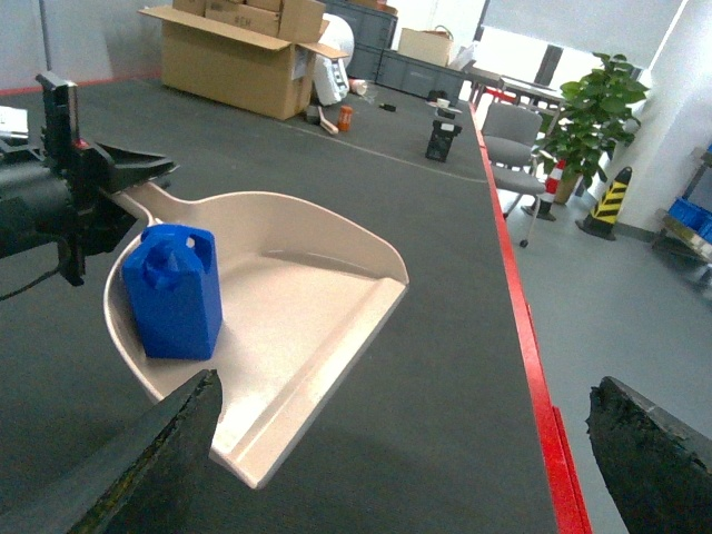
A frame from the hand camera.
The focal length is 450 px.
What's the depth of the point at column 359, row 345 in this frame (centimetres)? Return JSON. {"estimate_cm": 34.4}
What's the depth of the point at column 313, row 227 in this frame (centimetres)? Return JSON. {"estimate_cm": 41.8}
What's the depth of the point at column 339, row 268 in this frame (centimetres)? Return JSON. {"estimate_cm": 42.2}
